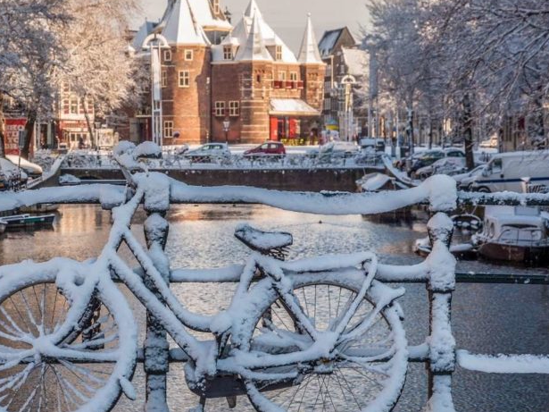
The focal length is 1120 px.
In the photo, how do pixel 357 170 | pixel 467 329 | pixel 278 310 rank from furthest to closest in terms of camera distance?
pixel 357 170, pixel 467 329, pixel 278 310

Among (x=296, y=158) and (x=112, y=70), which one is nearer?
(x=112, y=70)

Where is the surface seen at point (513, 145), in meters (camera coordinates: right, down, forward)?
(14.35, -3.65, 68.55)

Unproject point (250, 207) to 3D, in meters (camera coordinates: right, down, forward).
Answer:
(-1.24, 0.09, 57.88)

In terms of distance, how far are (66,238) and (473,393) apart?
25339 mm

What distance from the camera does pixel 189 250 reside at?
30907mm

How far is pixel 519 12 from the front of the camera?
546 inches

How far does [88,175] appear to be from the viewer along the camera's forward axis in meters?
65.5

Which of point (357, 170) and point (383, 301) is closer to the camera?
point (383, 301)

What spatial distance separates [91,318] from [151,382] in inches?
18.6

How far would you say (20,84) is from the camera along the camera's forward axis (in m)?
43.1

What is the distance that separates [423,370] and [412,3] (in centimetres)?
4028

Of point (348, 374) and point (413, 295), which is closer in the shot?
point (348, 374)

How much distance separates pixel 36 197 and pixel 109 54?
172 feet

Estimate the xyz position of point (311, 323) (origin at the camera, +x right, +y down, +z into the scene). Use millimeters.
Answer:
(192, 605, 5781)

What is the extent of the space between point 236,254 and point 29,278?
24226 mm

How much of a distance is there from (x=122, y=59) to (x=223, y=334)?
59.3m

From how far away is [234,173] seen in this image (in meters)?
71.4

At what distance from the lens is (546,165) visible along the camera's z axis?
4165cm

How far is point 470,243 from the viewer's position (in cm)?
3097

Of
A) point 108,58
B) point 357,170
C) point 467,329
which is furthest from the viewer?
point 357,170

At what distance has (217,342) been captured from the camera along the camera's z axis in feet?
18.3

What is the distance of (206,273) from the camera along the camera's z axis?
5807 mm
